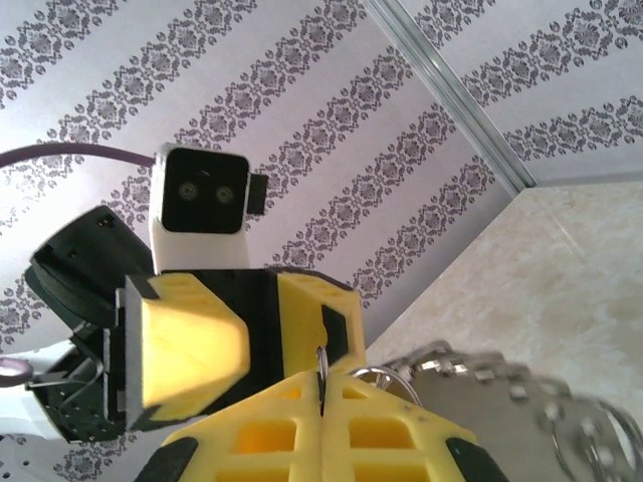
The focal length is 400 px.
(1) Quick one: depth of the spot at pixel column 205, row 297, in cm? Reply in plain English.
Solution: Estimated at 14.3 centimetres.
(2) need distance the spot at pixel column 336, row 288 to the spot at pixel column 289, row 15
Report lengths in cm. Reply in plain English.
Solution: Roughly 66.9 centimetres.
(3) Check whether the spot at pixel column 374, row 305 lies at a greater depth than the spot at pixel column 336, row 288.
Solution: yes
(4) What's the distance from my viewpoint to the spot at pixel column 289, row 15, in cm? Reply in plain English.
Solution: About 69.2 centimetres from the camera.
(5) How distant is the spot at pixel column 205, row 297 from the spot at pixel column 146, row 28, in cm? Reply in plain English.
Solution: About 68.0 centimetres.
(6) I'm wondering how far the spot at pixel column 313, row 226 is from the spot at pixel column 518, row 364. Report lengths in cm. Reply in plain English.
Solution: Approximately 41.4 centimetres.
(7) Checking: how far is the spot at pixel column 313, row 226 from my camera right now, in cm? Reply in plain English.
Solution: Somewhere near 73.7 centimetres.
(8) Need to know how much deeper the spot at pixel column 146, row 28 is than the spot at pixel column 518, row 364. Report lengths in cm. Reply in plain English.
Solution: About 20.6 centimetres.
